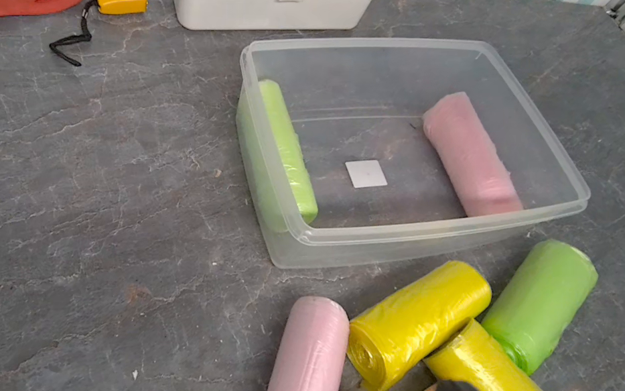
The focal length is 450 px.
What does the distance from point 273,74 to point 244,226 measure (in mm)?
144

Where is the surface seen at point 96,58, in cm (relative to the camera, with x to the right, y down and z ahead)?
(-24.1, -14.3, 45.5)

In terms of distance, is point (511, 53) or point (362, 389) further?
point (511, 53)

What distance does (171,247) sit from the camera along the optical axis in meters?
0.391

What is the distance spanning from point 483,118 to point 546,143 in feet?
0.242

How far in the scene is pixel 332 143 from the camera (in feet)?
1.696

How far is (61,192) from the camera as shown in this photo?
1.223 ft

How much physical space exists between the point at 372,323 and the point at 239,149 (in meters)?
0.201

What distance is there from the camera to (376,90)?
539 millimetres

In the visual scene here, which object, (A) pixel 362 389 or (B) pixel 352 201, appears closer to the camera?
(A) pixel 362 389

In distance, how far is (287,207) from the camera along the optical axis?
0.347m

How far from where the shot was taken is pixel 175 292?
375 mm

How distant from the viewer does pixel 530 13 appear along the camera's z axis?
2.647 ft

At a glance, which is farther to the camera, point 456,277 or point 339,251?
point 456,277

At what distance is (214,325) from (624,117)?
647mm

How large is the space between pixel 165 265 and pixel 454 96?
14.49 inches

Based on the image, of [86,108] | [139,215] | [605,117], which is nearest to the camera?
[139,215]

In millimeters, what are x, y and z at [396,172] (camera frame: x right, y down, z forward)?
(86, -26, 529)

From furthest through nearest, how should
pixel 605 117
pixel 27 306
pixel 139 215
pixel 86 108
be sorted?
pixel 605 117 → pixel 86 108 → pixel 139 215 → pixel 27 306

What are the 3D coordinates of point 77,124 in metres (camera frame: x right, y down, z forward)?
(-0.236, -0.066, 0.410)

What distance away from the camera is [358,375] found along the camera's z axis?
40.5cm

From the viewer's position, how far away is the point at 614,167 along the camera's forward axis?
66.7cm

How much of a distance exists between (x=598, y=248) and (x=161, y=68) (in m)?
0.515
